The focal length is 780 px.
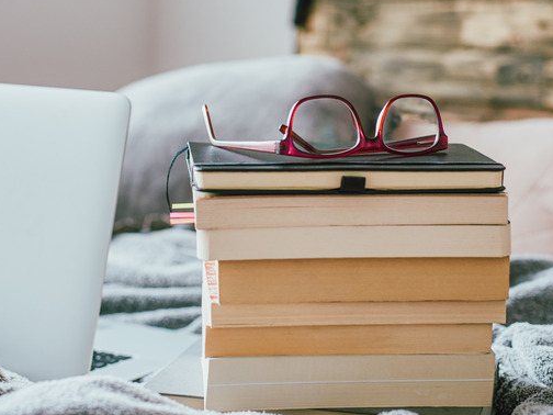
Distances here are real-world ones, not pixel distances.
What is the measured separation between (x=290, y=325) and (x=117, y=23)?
85.0 inches

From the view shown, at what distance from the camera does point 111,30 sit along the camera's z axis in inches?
102

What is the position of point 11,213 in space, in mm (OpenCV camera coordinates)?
(-256, 6, 770)

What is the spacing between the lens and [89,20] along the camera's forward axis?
2.49m

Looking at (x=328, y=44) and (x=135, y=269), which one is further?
(x=328, y=44)

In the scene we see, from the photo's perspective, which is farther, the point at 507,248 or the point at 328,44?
the point at 328,44

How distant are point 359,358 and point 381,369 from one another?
0.02 metres

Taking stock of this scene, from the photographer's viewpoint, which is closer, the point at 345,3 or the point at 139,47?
the point at 345,3

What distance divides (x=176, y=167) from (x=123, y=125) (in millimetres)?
946

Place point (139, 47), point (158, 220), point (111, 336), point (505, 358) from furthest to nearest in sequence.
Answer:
point (139, 47) > point (158, 220) > point (111, 336) > point (505, 358)

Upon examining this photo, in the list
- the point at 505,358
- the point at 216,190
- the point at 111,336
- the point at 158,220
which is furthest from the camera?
the point at 158,220

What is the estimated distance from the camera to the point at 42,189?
30.2 inches

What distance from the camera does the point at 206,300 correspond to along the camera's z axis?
71cm

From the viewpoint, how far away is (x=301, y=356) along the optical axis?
25.7 inches

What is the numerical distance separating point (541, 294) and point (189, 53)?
1.87 meters

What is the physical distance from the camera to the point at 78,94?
0.78 m

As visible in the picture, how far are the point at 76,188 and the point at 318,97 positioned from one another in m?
0.25

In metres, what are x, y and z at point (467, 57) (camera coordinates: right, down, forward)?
(0.50, -0.39, 2.02)

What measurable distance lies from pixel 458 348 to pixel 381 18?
163 centimetres

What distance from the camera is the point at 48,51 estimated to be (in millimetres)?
2331

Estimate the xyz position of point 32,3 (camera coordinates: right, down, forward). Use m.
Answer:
(-0.69, -0.57, 2.25)

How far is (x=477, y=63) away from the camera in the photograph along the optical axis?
201 centimetres

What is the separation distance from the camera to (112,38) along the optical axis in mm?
2601
